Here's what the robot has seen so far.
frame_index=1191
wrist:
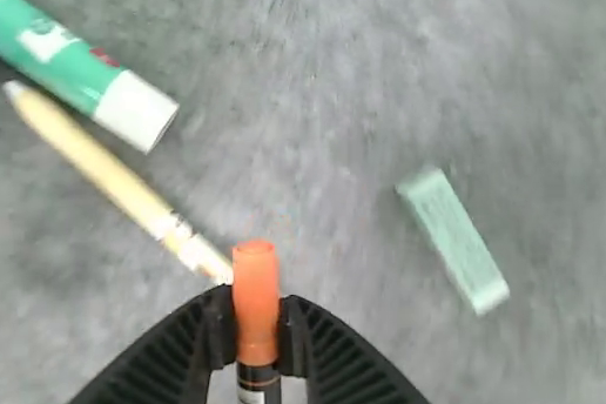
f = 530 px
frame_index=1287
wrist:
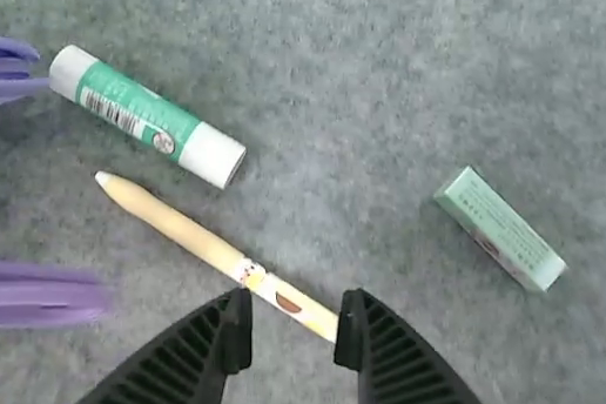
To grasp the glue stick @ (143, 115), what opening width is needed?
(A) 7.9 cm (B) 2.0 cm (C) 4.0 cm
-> B
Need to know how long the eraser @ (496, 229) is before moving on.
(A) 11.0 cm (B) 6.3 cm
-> B
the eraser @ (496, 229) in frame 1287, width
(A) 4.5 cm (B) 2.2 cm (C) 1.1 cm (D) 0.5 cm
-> B
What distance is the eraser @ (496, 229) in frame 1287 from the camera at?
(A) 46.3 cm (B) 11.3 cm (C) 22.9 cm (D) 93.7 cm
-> C
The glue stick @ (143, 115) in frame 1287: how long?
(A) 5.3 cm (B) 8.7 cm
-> B
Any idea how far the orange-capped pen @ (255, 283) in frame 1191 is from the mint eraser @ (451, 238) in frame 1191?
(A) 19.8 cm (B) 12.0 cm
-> B
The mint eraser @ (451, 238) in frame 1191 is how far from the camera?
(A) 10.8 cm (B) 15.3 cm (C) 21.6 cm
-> C
